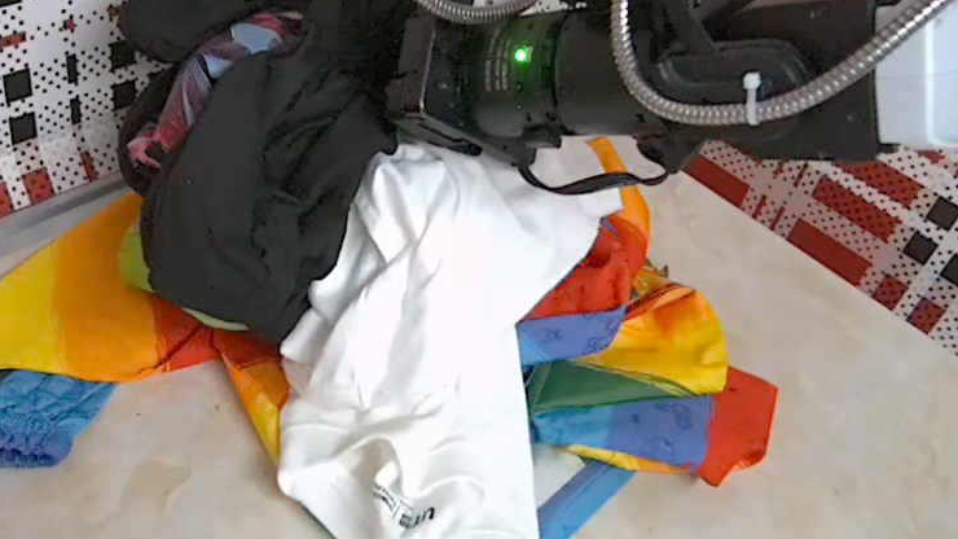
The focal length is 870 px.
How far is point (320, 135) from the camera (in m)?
0.469
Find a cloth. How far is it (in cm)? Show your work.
Position in the image: (408, 464)
Edges: (284, 341), (522, 396)
Size in pixels = sqrt((522 - 284)^2 + (396 - 341)^2) = 244 px
Actual size: about 13.4 cm
Distance from the camera = focal length * actual size / size in pixels = 870 * 13.4 / 244 = 47.8 cm
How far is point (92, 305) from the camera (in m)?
0.539
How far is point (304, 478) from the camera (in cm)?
47.1
